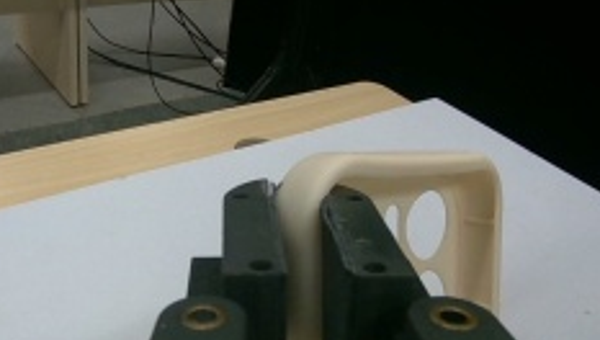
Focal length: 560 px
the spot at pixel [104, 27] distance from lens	200.8 centimetres
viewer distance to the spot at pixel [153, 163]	48.9 centimetres
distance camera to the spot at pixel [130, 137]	51.5 centimetres
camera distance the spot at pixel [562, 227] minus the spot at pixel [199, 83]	-145.6 centimetres
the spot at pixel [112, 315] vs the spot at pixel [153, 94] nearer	the spot at pixel [112, 315]
